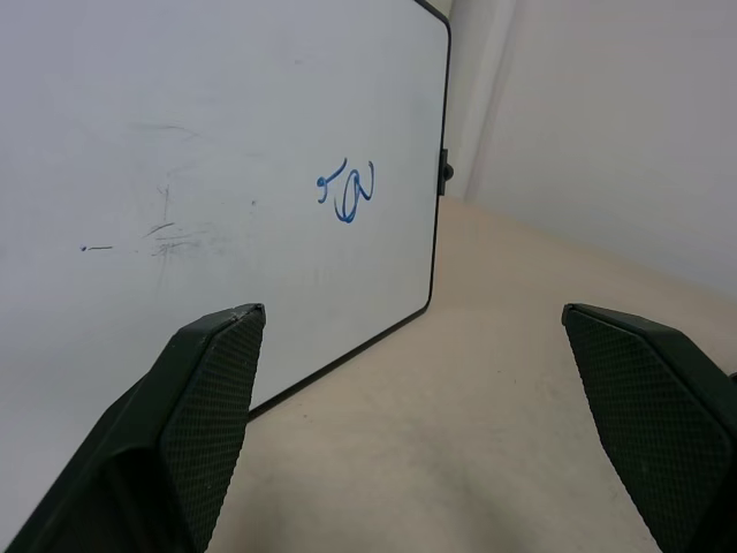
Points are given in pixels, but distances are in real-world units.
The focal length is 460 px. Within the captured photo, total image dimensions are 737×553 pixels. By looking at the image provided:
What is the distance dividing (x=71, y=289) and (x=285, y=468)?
0.103 m

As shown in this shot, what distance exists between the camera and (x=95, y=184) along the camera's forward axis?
123mm

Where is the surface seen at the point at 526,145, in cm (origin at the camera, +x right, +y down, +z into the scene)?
(27.0, -22.7, 77.3)

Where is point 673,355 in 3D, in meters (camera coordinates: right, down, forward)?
(0.048, 0.012, 0.070)

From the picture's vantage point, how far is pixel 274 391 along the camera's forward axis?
205 mm

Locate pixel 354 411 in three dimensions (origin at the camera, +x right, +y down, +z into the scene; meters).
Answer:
(-0.007, 0.064, 0.218)

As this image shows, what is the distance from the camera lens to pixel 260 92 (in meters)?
0.169

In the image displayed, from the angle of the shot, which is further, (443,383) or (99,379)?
(443,383)

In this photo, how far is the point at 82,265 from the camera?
0.404 feet

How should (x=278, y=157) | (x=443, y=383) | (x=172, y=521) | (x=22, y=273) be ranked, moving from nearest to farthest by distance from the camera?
(x=172, y=521) → (x=22, y=273) → (x=278, y=157) → (x=443, y=383)

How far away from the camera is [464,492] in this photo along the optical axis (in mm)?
183

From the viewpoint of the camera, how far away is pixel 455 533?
16.4cm

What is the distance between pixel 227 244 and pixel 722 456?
0.492 ft

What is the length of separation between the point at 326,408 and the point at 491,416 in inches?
3.39

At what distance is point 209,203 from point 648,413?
0.139 meters

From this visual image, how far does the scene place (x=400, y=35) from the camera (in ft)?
0.798

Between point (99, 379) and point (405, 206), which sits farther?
point (405, 206)

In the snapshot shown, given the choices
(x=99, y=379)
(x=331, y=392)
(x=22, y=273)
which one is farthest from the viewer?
(x=331, y=392)

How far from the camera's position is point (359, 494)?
0.173 metres

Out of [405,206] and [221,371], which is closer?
[221,371]

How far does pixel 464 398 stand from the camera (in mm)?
246

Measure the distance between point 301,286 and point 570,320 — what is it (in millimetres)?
131

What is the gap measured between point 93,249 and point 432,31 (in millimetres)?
235
